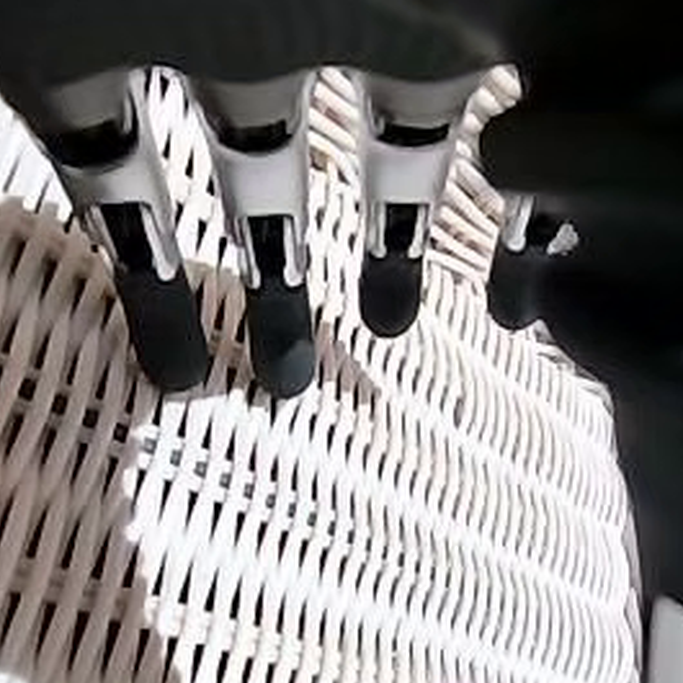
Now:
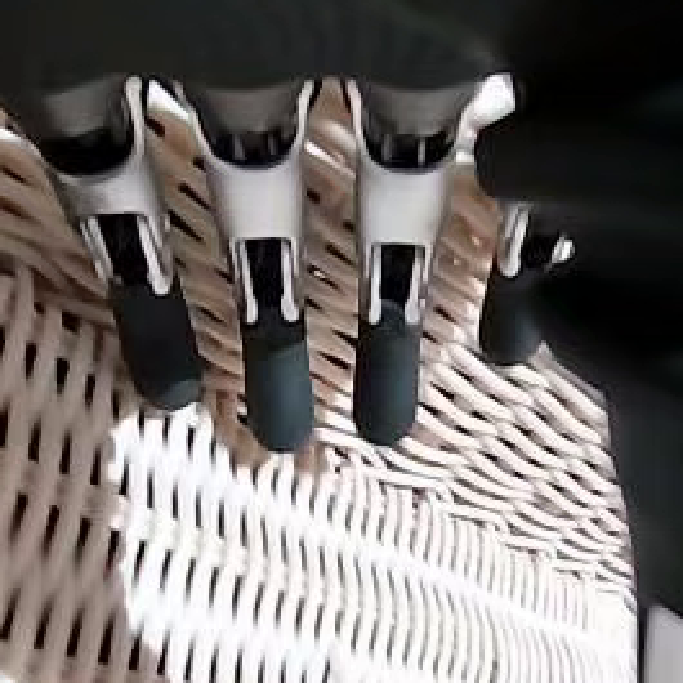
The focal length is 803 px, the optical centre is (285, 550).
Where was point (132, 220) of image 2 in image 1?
on the gripper
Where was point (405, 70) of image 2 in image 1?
on the gripper
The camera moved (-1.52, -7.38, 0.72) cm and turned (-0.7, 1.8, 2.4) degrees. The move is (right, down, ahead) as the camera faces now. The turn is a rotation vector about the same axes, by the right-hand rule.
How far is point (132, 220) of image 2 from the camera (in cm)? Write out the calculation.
In image 1: it moves with the camera, so can't triangulate
Depth by eye ≈ 11.5 cm
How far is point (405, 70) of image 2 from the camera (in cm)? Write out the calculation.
In image 1: it moves with the camera, so can't triangulate
Depth by eye ≈ 7.0 cm
